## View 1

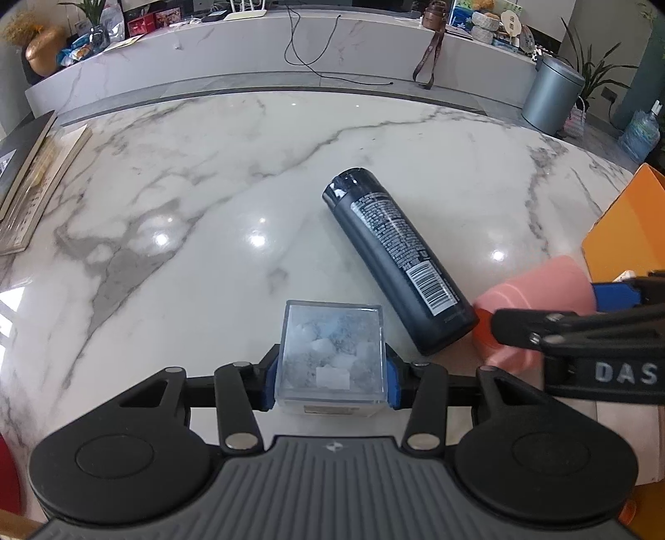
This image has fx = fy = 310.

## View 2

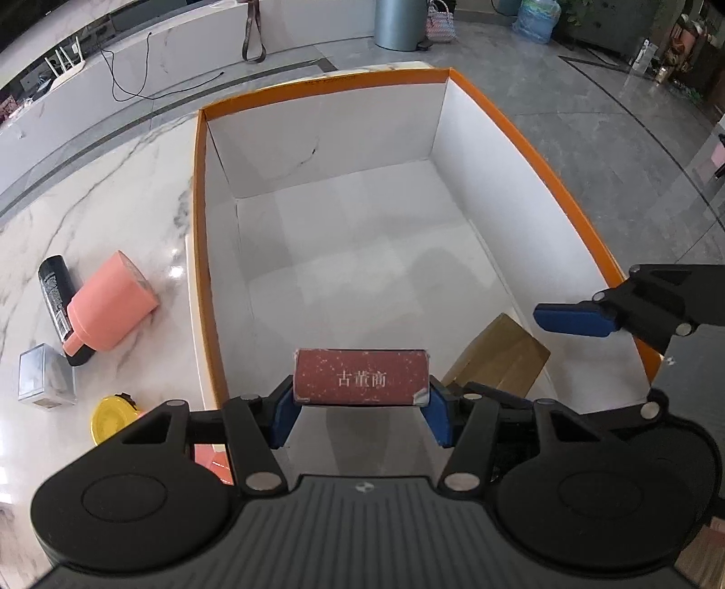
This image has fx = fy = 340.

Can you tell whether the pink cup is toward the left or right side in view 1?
right

